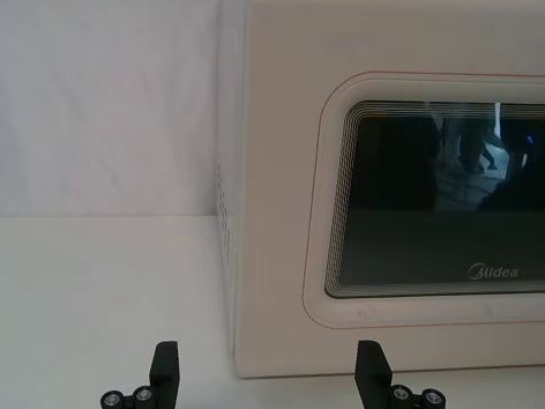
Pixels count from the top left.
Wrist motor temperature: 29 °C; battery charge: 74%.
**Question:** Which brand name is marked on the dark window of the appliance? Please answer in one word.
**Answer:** Midea

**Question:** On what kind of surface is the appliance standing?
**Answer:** A plain white surface

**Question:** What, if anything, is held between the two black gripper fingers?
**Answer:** Nothing

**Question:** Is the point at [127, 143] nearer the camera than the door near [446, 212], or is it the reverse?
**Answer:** door near [446, 212]

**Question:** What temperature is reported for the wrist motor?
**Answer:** The wrist motor temperature is reported as 29 °C.

